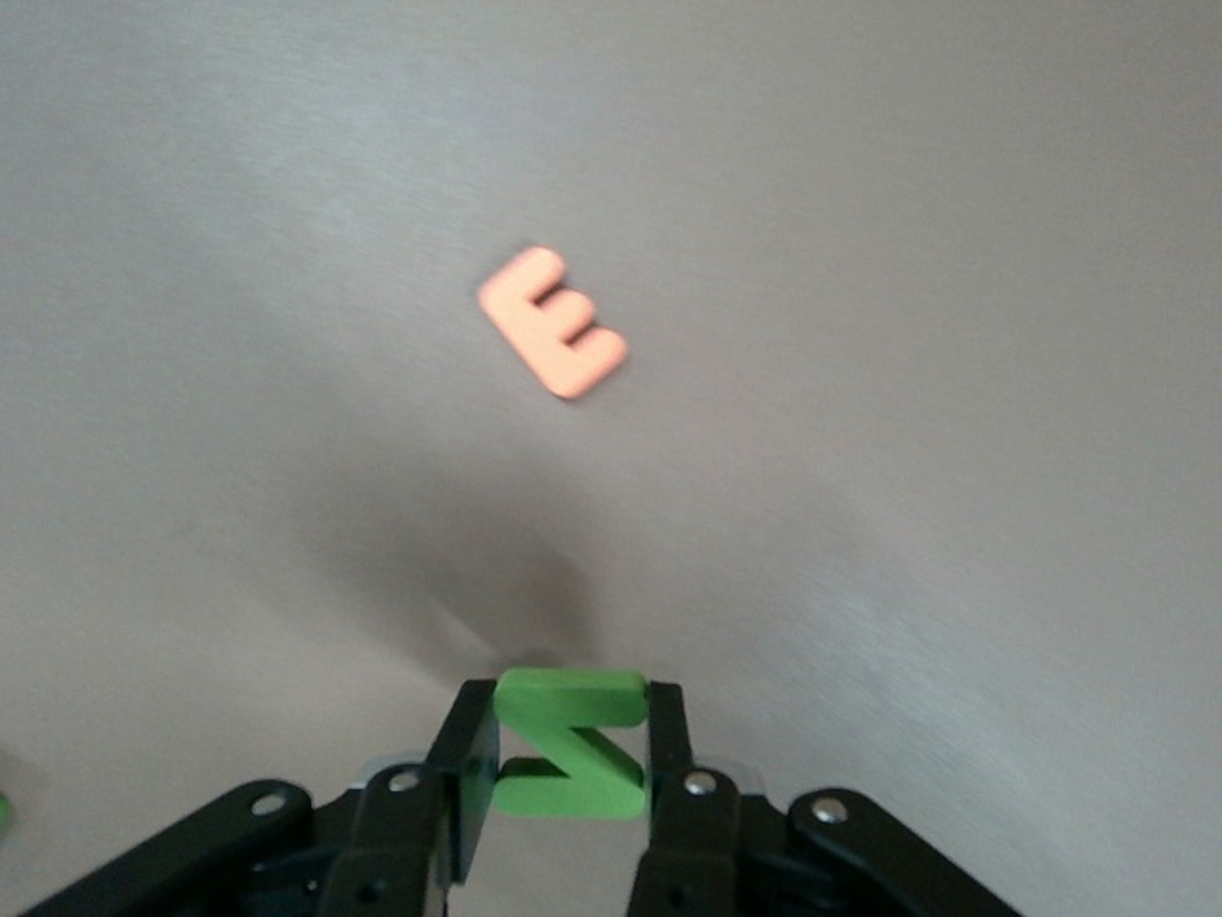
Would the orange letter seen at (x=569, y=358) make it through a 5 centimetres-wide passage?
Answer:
Yes
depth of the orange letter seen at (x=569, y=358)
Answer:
17.2 centimetres or so.
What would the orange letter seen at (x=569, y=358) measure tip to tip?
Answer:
I'd say 3.4 centimetres.
